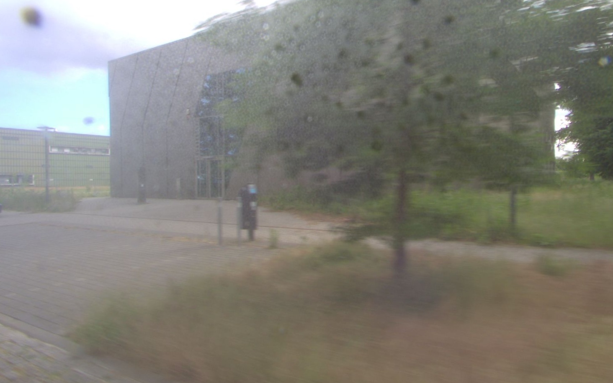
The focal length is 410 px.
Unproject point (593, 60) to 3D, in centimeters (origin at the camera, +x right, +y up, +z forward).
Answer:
(226, 99, 303)

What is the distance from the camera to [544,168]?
16.0 feet

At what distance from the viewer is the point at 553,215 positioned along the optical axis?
10.4 meters

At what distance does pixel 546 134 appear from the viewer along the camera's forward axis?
529 cm

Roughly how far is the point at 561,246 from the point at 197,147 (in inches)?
887

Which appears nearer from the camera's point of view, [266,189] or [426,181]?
[426,181]

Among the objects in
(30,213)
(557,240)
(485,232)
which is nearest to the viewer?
(557,240)

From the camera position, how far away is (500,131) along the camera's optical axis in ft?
15.1

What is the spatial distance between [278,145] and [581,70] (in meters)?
3.12

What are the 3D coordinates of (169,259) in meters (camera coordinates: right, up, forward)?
(-2.75, -1.31, 8.62)

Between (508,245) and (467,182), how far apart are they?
2.96 meters

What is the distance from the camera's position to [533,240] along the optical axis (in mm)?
8325

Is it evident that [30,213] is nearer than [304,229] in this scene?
No

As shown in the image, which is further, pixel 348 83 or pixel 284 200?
pixel 284 200

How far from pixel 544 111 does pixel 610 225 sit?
587 centimetres

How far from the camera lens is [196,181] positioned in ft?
87.4

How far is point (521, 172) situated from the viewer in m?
4.37

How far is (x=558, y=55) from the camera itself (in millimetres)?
3104

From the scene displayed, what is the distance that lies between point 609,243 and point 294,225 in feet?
26.5

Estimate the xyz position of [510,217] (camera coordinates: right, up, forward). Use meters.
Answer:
(5.05, -0.63, 9.81)

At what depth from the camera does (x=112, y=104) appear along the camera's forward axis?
32.4 m

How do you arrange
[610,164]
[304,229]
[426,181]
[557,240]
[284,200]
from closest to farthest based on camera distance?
[426,181] → [557,240] → [304,229] → [284,200] → [610,164]

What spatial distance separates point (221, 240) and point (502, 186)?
6731mm
